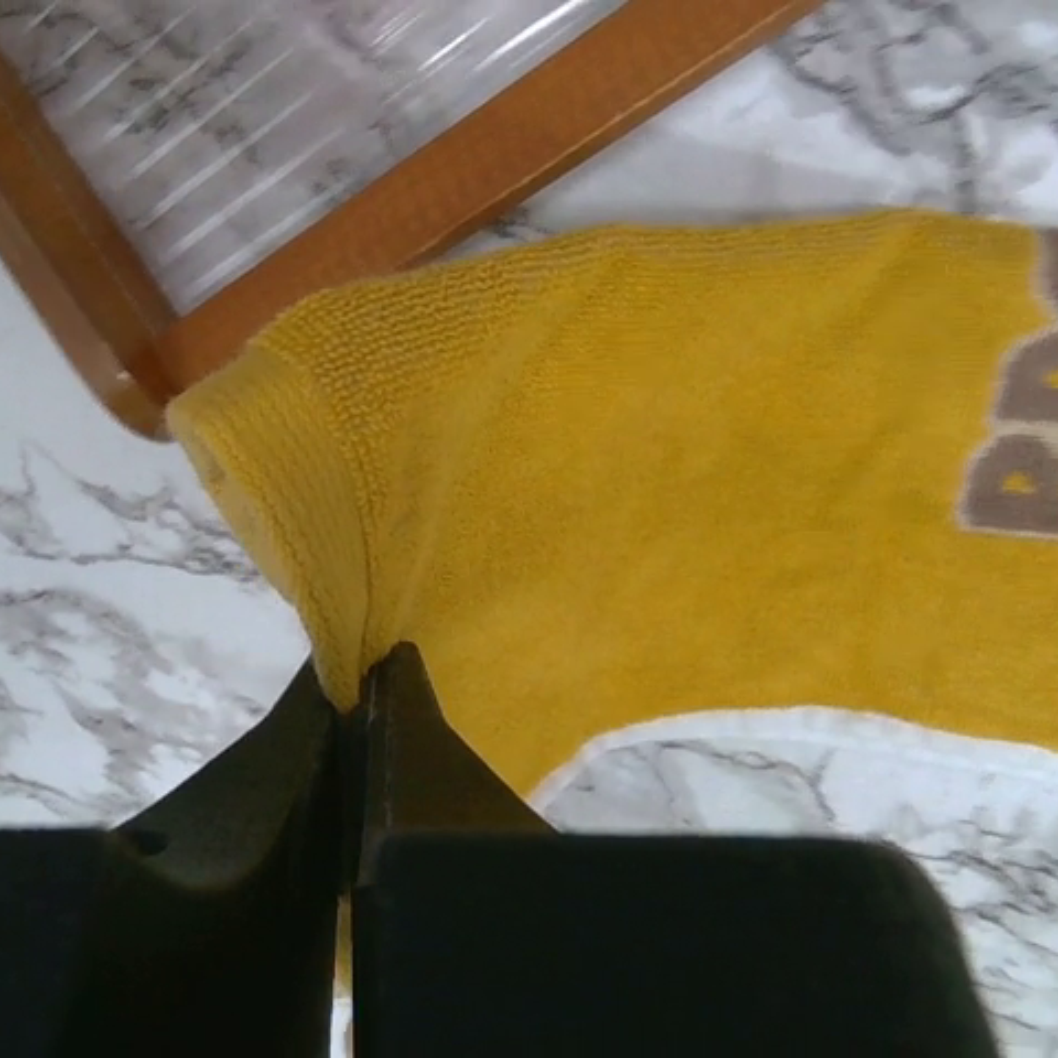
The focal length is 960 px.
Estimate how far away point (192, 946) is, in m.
0.046
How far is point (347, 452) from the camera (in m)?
0.135
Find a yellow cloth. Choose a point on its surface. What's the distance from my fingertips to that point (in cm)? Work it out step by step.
Where the fingertips would meet: pixel (360, 659), depth ≈ 14.9 cm
Yellow cloth: pixel (889, 461), depth ≈ 21.7 cm
Ahead = object depth - fingertip depth = 21.7 - 14.9 = 6.8 cm
Right of the fingertips ≈ 11.7 cm
Down from the fingertips ≈ -3.7 cm
Straight-line distance = √(ahead² + right² + down²) = √(6.8² + 11.7² + (-3.7)²) = 14.0 cm
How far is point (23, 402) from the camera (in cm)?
26.7
